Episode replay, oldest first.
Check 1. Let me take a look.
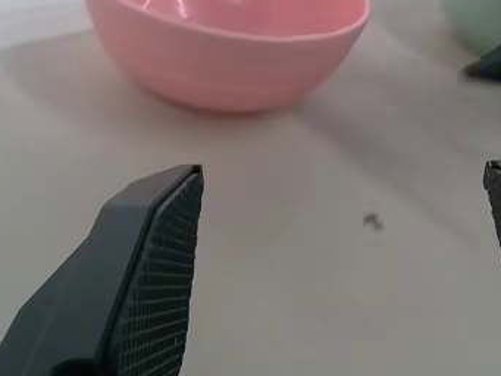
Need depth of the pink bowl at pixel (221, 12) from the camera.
13.1 inches
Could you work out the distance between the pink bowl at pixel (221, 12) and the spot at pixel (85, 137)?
4.5 inches
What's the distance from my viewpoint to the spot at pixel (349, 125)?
12.0 inches
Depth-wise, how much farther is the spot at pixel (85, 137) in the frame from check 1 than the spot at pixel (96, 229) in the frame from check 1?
7.6 inches
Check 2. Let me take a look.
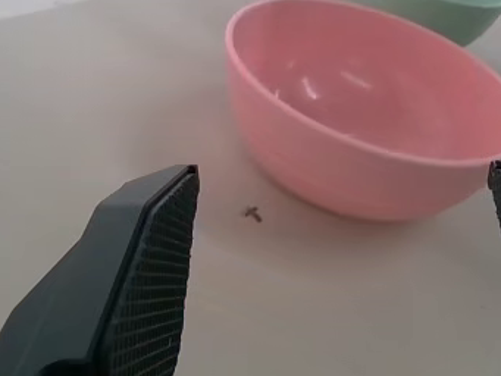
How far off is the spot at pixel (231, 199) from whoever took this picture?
10.2 inches
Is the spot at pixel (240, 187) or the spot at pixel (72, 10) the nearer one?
the spot at pixel (240, 187)
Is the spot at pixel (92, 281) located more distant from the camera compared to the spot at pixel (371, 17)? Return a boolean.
false
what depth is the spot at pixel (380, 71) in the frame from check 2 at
12.5 inches
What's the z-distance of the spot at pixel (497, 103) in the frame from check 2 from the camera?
10.7 inches
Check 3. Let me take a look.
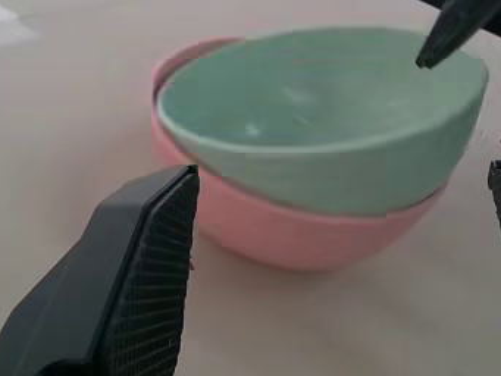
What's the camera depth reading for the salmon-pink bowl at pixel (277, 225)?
8.6 inches
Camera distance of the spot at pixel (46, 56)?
14.8 inches
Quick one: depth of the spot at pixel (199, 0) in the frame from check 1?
13.0 inches
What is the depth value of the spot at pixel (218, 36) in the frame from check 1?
8.9 inches
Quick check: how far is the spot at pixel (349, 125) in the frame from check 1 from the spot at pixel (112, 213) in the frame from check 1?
9.4 inches
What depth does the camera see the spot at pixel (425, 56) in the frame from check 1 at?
15.2 inches
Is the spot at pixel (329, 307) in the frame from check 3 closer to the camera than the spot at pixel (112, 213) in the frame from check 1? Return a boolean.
false
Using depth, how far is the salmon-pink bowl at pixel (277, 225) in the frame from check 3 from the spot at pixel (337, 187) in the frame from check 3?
1.1 inches
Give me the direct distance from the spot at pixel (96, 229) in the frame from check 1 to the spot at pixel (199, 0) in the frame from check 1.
10.9 inches
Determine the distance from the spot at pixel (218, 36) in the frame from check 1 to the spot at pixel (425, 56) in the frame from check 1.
8.3 inches
